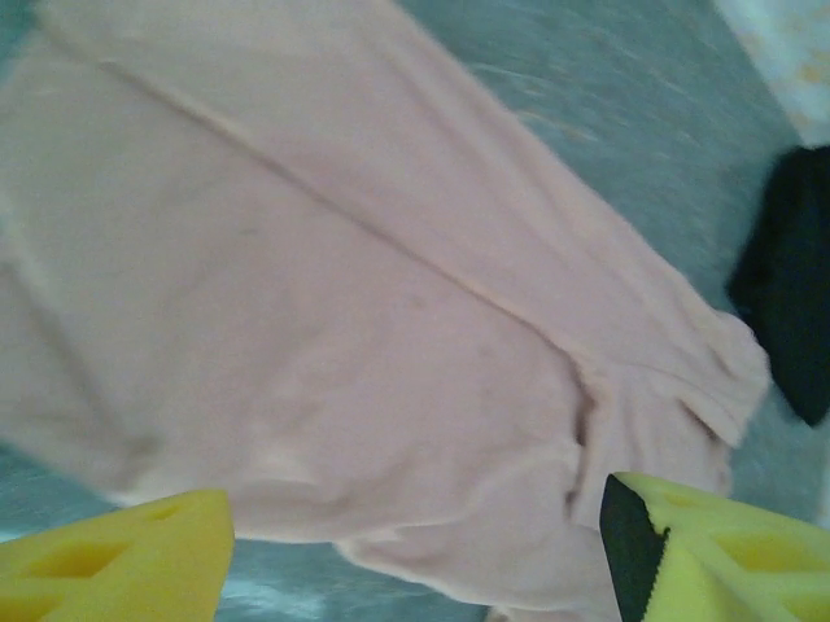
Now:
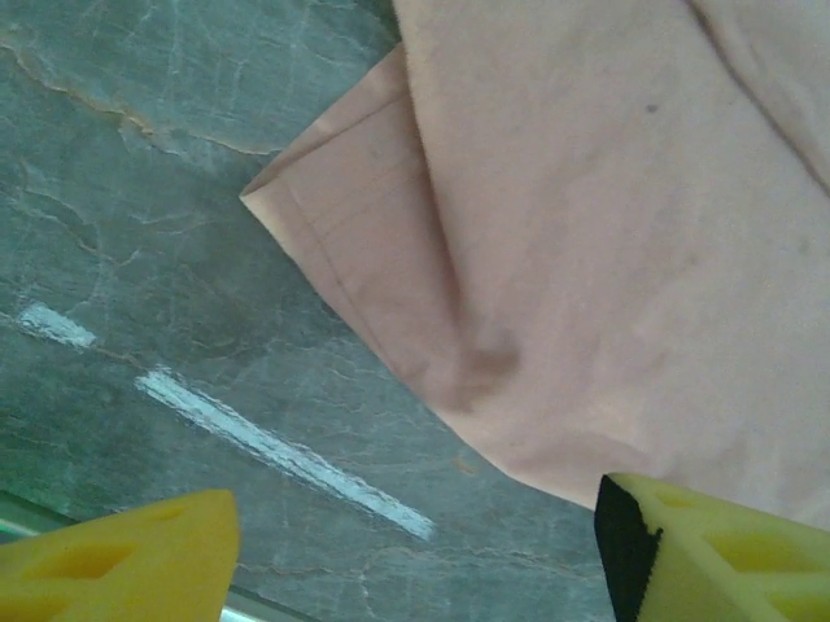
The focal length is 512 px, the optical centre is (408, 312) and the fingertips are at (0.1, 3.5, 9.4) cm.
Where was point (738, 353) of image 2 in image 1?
[381, 391]
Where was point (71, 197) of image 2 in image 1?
out of view
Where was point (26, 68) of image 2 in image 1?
out of view
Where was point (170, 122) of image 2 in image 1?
out of view
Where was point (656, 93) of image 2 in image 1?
[248, 221]
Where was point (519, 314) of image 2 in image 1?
[157, 403]
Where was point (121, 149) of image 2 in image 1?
out of view
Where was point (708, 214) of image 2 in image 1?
[322, 295]
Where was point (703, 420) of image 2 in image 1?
[366, 449]
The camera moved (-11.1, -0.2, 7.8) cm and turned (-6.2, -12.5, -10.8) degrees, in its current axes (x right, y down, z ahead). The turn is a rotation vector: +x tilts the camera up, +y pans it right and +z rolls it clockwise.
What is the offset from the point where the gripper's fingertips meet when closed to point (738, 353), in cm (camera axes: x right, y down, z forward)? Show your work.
Same point in image 1: (381, 391)
Lens distortion: small
Without the rotation = (381, 391) rotated by (6.2, 12.5, 10.8) degrees = (483, 340)
Disparity in x = 483 - 738 = -255 px
Pixels from centre = 483 - 408 = 75 px
Depth = (focal length × move right - pixels from centre × move ahead) / disparity = (512 × (-11.1) - 75 × 7.8) / (-255) = (-5683.2 - 585) / (-255) = -6268.2 / (-255) = 24.6 cm
Right of the camera ≈ 16.1 cm
Down from the camera ≈ 2.0 cm
From the fingertips = (right, down, depth) - fingertips = (16.1, 2.0, 24.6) - (0.1, 3.5, 9.4) = (16.0, -1.5, 15.2) cm
Between the fingers? no
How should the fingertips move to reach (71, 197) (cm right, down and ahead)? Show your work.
Same point in image 1: out of view, so can't triangulate
Depth ≈ 15.2 cm
Right of the camera = (x - centre x) × depth / focal length = (71 - 408) × 15.2 / 512 = -10.0 cm
Down from the camera = (y - centre y) × depth / focal length = (197 - 312) × 15.2 / 512 = -3.4 cm
From the fingertips = (right, down, depth) - fingertips = (-10.0, -3.4, 15.2) - (0.1, 3.5, 9.4) = (-10.1, -6.9, 5.8) cm
Between the fingers? no
